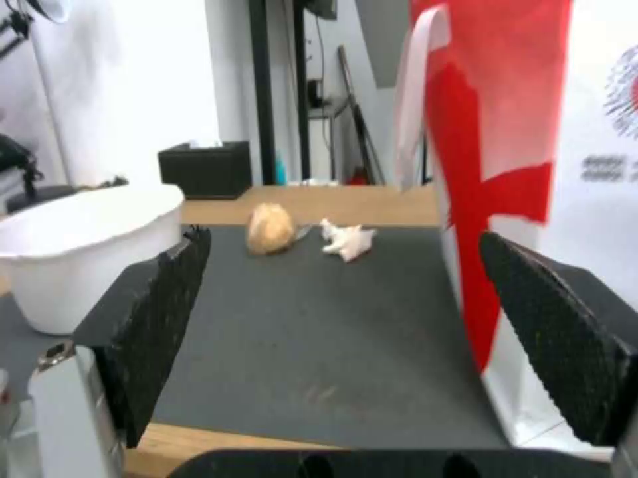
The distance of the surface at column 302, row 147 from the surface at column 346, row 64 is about 59.7 in.
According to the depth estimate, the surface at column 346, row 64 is 110.1 in from the camera.
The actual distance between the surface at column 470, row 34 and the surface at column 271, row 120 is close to 32.9 in.
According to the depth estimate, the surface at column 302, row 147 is 60.7 in from the camera.
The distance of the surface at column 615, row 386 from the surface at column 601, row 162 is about 6.9 in.
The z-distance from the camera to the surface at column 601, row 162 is 7.7 in.
